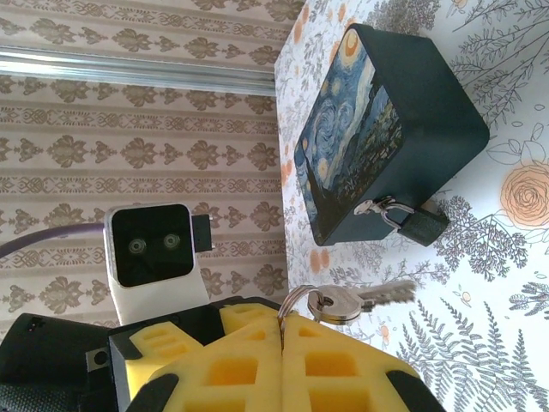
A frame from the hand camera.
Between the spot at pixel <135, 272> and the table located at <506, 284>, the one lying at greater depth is the table located at <506, 284>.
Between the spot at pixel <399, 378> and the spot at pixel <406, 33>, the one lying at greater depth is the spot at pixel <406, 33>.
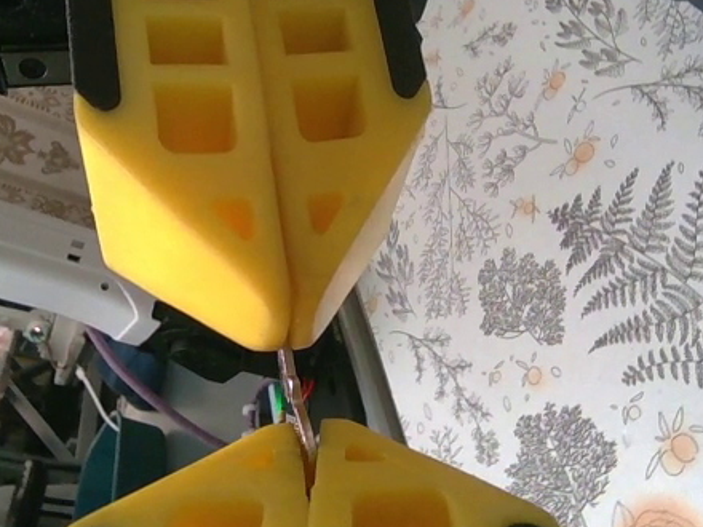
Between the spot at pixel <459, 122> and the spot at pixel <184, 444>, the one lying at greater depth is the spot at pixel <184, 444>.
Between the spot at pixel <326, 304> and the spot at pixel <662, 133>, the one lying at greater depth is the spot at pixel <662, 133>.
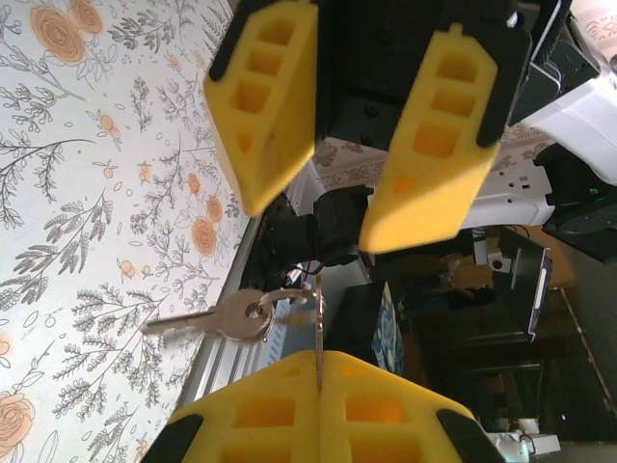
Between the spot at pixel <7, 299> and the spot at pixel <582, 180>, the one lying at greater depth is the spot at pixel <582, 180>.
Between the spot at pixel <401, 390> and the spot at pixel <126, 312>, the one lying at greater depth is the spot at pixel <126, 312>.
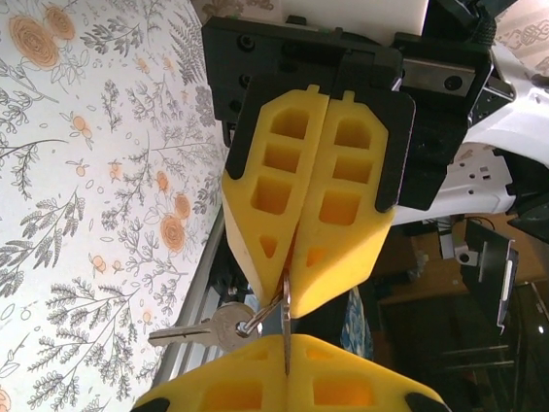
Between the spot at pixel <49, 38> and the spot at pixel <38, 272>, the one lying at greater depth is the spot at pixel <49, 38>.
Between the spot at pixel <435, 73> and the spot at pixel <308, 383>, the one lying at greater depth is the spot at pixel <435, 73>.
